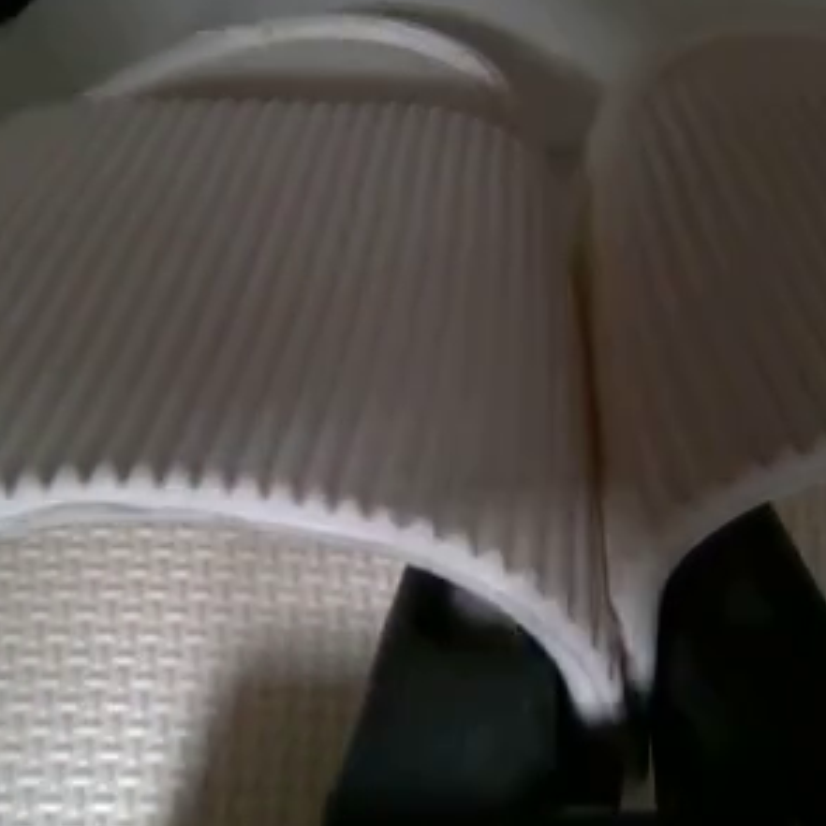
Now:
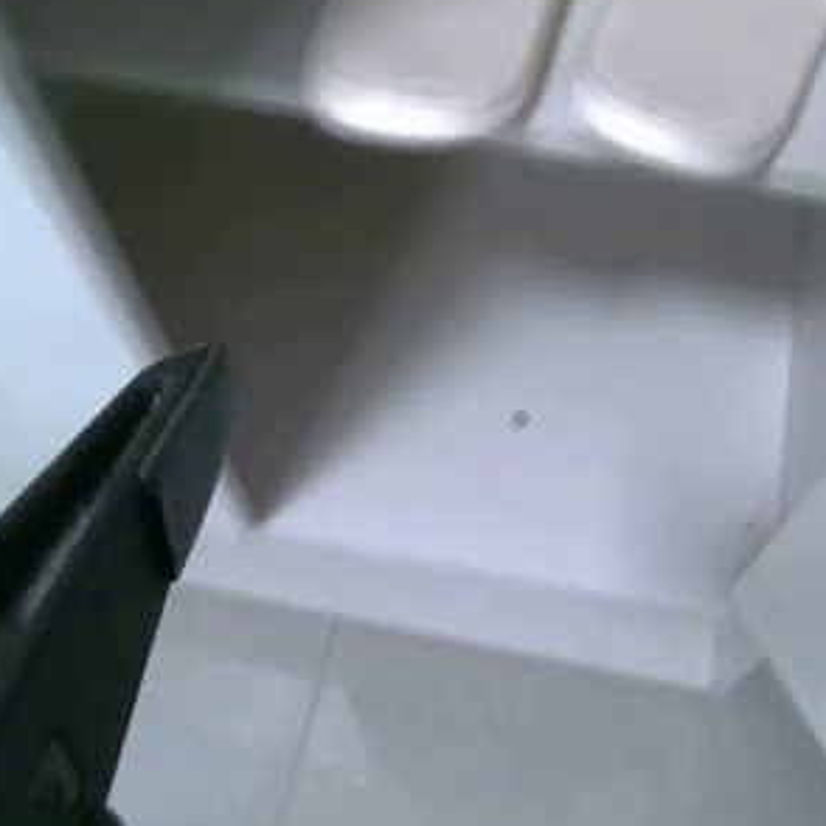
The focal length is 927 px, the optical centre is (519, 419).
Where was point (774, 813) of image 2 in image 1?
out of view
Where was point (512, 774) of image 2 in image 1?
out of view
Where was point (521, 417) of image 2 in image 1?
out of view
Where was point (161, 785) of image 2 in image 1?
out of view
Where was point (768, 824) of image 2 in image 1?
out of view
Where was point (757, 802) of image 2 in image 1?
out of view
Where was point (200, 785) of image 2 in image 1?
out of view
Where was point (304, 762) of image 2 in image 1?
out of view
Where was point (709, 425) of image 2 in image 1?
out of view
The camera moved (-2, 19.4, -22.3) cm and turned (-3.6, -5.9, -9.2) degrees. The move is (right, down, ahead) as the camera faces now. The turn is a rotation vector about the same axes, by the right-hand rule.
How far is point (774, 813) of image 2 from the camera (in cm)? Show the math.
Match in image 1: out of view, so can't triangulate
Depth ≈ 51.2 cm
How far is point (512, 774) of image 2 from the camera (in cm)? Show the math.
Match in image 1: out of view, so can't triangulate
Depth ≈ 51.7 cm
